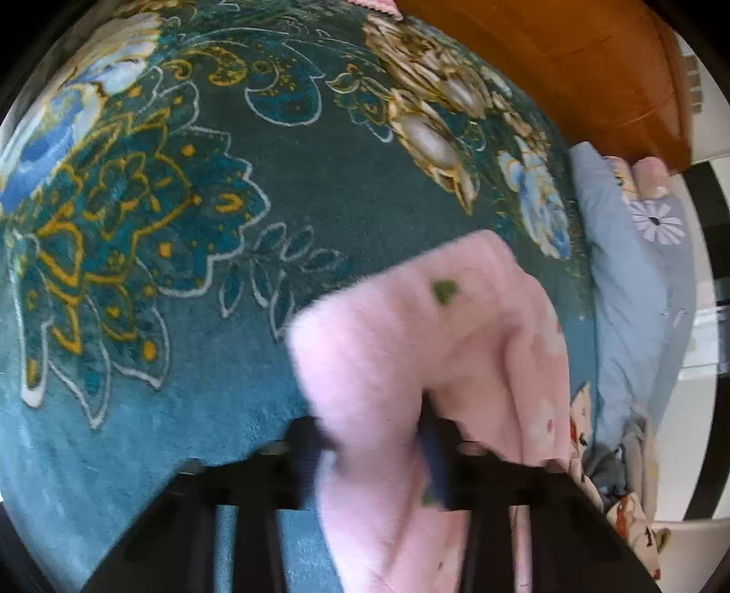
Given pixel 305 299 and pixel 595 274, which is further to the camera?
pixel 595 274

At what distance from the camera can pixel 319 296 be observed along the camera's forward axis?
0.135m

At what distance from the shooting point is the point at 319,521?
118mm

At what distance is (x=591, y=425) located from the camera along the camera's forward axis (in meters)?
0.351

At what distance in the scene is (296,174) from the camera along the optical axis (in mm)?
136

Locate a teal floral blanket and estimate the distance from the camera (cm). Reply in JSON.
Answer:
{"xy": [192, 228], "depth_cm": 10.4}

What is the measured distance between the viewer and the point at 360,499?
0.337 ft

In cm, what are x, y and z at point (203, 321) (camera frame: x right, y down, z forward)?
(-7.0, 0.1, 10.4)

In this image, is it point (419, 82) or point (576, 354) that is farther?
point (576, 354)

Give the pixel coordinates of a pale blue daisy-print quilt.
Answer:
[634, 283]

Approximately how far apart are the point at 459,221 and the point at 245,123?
6.70 inches

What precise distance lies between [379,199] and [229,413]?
14.6cm

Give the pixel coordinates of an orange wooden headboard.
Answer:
(570, 59)

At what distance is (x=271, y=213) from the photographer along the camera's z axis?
0.127 meters

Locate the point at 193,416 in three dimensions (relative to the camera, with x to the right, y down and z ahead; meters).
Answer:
(-0.074, 0.041, 0.097)

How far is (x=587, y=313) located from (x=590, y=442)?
0.751ft

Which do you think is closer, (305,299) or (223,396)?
(223,396)

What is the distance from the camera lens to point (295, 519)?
0.112 metres

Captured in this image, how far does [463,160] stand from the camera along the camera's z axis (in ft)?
0.752

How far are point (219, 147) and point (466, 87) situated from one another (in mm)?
340

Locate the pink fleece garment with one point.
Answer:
(411, 338)
